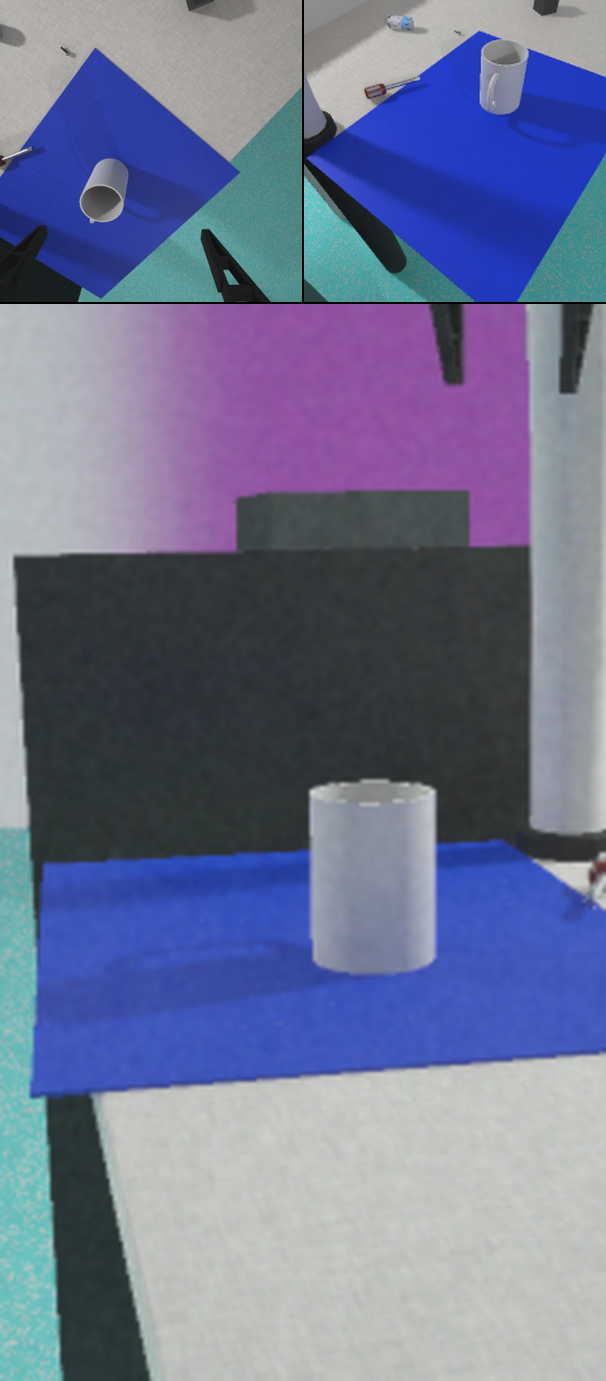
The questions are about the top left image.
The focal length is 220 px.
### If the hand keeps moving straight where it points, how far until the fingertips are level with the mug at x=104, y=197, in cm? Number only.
31.1

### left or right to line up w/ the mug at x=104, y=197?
left

